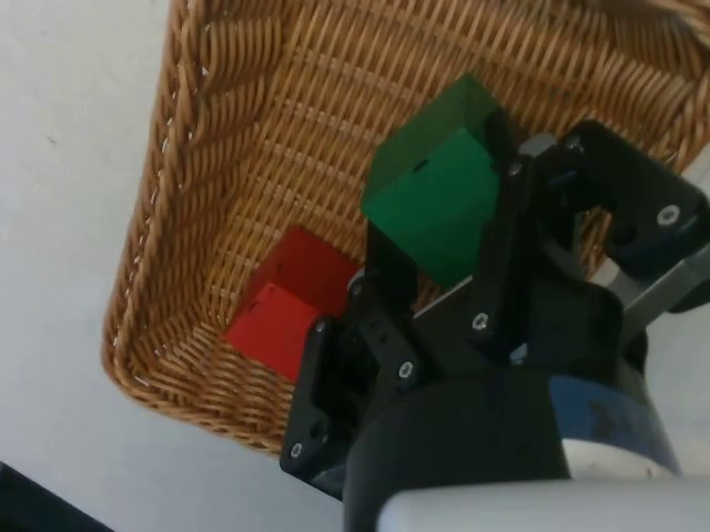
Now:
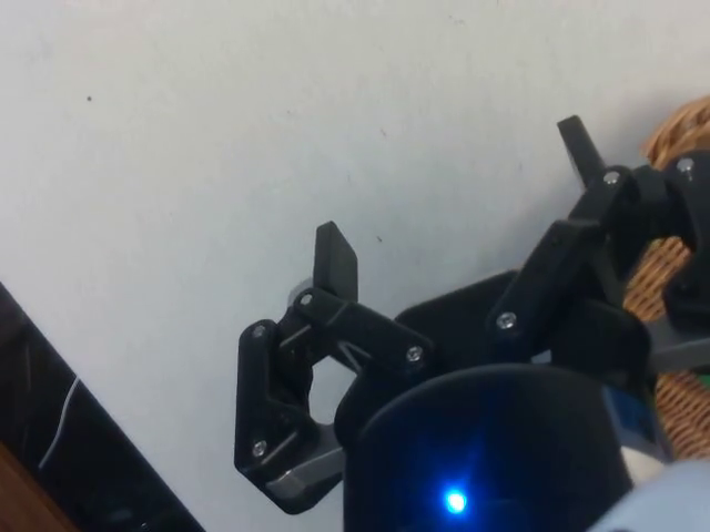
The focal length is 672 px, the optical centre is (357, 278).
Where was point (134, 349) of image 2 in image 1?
out of view
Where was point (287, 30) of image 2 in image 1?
out of view
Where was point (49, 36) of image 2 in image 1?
out of view
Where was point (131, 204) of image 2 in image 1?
out of view
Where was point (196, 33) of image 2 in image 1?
out of view
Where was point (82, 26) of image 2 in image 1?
out of view
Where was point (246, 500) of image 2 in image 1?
[88, 464]
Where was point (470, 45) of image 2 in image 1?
out of view
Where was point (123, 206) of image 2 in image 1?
out of view
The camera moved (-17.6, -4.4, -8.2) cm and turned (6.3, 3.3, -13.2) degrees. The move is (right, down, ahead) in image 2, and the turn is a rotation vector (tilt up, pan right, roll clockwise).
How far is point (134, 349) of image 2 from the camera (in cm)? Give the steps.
Same point in image 1: out of view, so can't triangulate
Depth by eye: about 52.2 cm
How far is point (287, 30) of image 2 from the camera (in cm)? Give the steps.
Same point in image 1: out of view, so can't triangulate
Depth by eye: about 38.1 cm
